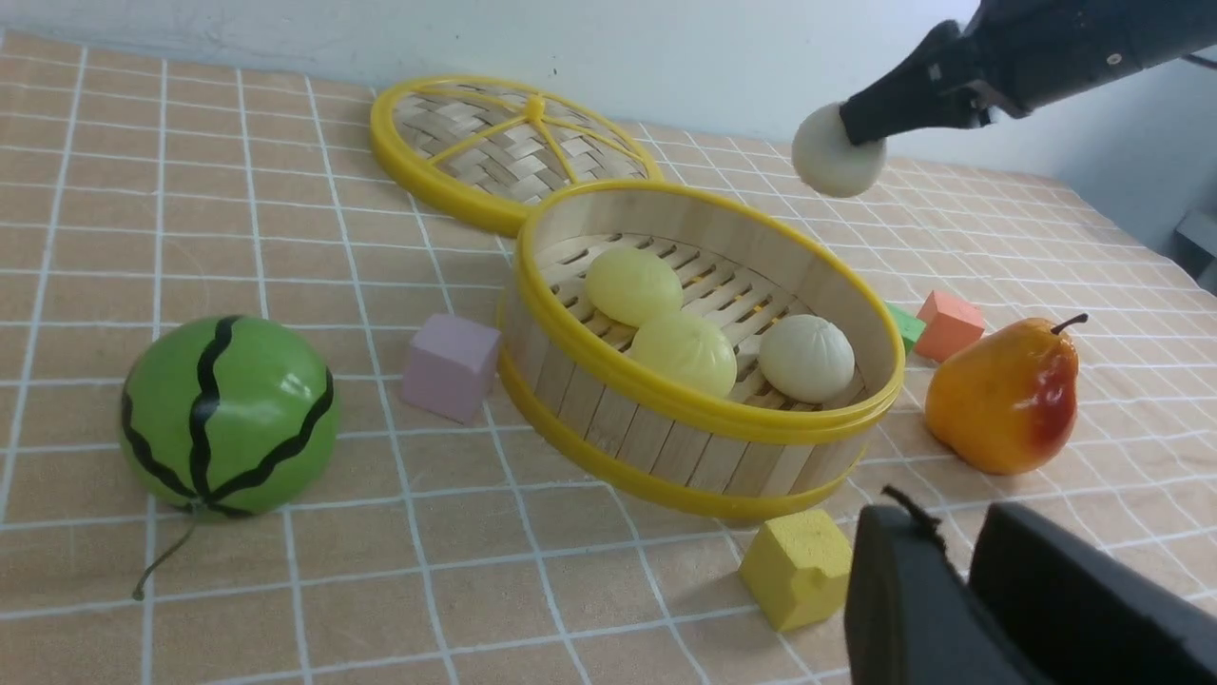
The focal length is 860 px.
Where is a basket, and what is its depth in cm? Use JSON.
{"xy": [745, 455], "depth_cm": 39.0}
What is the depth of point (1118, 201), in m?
1.090
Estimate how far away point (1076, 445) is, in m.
0.557
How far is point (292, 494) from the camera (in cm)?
32.4
